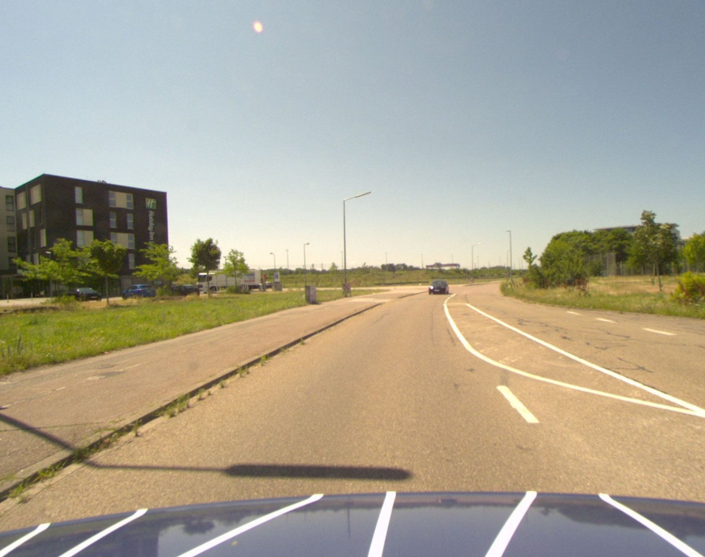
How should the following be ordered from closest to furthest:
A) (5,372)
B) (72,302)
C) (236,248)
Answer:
(5,372)
(72,302)
(236,248)

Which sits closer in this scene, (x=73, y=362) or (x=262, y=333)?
(x=73, y=362)

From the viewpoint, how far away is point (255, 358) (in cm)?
893

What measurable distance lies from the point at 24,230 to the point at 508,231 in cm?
6943

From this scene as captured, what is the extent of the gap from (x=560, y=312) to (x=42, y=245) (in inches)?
2579

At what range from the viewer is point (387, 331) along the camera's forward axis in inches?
515

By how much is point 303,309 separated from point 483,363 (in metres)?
14.9

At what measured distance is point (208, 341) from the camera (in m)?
11.7

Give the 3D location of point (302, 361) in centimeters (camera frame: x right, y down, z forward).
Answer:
(-100, 176, 885)

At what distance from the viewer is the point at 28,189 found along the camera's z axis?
63.0 metres

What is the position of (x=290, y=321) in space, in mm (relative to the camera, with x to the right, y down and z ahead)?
(-2320, 1695, 16507)

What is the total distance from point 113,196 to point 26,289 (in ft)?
55.6

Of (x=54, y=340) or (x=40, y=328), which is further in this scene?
(x=40, y=328)

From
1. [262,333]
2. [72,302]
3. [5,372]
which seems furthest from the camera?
[72,302]

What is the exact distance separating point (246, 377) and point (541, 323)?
1181cm

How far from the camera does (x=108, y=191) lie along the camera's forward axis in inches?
2508

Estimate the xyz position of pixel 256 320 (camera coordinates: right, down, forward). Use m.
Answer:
(-3.83, 1.75, 17.43)

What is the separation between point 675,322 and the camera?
47.2 ft

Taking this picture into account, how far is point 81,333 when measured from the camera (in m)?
13.9

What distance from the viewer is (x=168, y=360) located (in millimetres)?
9210

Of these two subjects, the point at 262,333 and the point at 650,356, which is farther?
the point at 262,333

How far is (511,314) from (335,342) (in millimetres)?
11043

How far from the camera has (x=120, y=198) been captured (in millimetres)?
64773
